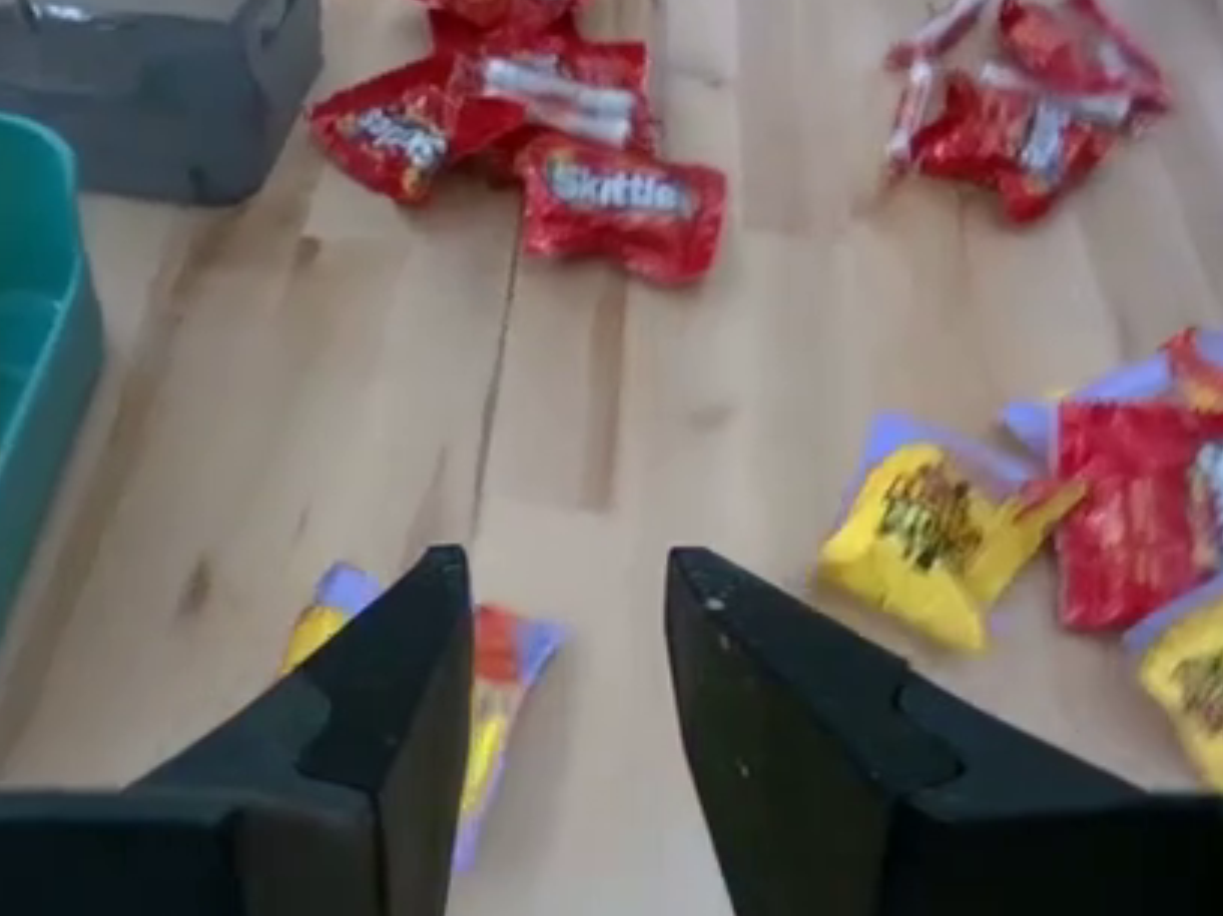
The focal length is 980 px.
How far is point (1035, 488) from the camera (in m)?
0.30
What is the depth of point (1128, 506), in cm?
29.0
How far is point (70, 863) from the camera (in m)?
0.04
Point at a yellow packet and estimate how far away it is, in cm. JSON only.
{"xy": [951, 518], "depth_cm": 29.2}
